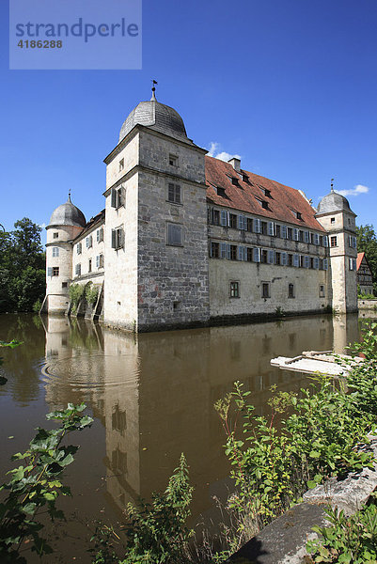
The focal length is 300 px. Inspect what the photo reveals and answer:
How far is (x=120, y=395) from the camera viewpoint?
18.9ft

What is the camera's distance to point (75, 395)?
577cm

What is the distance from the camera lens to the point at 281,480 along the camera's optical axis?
2498mm

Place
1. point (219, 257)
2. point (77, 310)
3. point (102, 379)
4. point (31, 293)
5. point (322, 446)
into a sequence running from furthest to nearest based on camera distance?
point (31, 293)
point (77, 310)
point (219, 257)
point (102, 379)
point (322, 446)

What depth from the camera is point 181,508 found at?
7.60 feet

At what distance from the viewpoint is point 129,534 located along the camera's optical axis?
1993 millimetres

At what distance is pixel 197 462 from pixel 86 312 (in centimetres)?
2374

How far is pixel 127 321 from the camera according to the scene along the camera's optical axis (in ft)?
53.0

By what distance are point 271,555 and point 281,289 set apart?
81.0 ft

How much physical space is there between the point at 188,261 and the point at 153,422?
13.6 meters

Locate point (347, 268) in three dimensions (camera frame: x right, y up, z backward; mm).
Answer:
(15898, 1364, -30203)

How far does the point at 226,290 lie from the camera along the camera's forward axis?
2092 cm

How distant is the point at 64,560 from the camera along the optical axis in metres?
2.21

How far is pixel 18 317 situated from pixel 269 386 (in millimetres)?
29487

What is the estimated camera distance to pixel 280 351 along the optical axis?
10.2 metres

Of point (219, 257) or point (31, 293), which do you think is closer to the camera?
point (219, 257)

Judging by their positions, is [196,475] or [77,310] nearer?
[196,475]

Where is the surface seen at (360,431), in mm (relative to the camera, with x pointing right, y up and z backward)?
(1439, -1255, -2525)

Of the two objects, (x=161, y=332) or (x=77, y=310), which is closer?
(x=161, y=332)

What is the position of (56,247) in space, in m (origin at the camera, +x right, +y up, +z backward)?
(-14.20, 3.70, -32.56)

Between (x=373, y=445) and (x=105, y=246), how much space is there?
19.3 m

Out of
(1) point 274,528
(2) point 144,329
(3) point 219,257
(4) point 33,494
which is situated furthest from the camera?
(3) point 219,257

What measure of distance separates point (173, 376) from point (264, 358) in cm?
320
